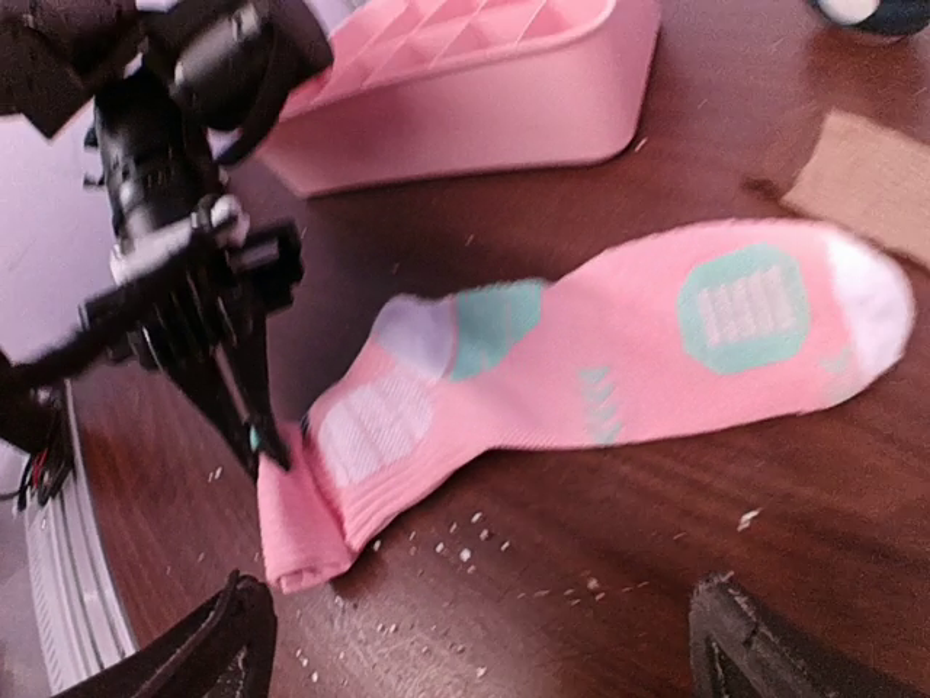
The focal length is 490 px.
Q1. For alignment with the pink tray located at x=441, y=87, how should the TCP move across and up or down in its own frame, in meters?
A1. It's 0.019 m left and 0.117 m up.

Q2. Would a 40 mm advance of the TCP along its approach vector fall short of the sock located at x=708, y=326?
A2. Yes

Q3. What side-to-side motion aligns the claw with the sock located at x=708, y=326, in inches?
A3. From here, 3.3 in right.

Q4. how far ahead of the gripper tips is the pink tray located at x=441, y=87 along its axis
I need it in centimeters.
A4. The pink tray located at x=441, y=87 is 21.3 cm ahead.

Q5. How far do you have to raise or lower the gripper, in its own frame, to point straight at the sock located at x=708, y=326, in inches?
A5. Shift 1.1 in up.

